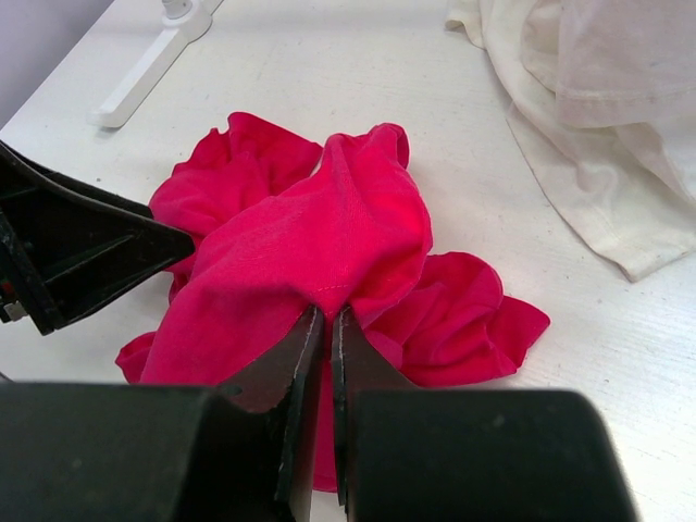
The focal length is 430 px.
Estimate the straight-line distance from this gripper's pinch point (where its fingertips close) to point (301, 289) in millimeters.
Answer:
16

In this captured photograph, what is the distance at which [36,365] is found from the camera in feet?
1.24

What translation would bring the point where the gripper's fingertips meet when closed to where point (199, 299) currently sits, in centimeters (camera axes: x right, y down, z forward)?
(-5.1, -0.4, 1.5)

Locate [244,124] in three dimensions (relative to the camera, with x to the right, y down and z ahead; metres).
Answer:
(-0.096, -0.132, 0.393)

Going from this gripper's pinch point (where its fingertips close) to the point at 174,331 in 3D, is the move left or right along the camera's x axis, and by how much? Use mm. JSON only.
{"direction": "left", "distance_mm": 63}

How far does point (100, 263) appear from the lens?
217 mm

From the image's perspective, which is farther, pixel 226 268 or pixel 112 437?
pixel 226 268

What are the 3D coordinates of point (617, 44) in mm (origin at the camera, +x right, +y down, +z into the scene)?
(128, -107, 201)

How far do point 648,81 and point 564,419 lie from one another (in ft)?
0.78

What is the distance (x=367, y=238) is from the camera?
14.8 cm

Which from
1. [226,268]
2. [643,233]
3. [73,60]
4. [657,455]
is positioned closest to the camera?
[226,268]

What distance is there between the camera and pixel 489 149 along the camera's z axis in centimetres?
34.3

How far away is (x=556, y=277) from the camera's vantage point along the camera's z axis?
28.2cm

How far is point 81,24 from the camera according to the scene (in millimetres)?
662

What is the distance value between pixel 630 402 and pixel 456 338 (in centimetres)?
10.2

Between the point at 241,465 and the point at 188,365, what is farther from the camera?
the point at 188,365

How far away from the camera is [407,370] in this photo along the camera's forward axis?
261 millimetres

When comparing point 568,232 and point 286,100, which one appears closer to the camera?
point 568,232

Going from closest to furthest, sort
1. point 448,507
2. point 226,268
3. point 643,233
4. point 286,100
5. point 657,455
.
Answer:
1. point 448,507
2. point 226,268
3. point 657,455
4. point 643,233
5. point 286,100

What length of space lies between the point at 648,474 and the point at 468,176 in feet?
0.73

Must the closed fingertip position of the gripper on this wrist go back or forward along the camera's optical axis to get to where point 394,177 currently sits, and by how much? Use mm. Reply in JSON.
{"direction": "forward", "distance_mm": 29}

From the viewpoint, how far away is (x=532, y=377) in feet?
0.85

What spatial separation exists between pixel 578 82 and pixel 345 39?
299 millimetres

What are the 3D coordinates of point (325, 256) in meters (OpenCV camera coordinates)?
(-0.008, -0.004, 0.146)

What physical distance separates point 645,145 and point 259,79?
0.38 m

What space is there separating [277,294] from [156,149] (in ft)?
1.30

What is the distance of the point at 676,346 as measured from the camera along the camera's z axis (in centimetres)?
24.5
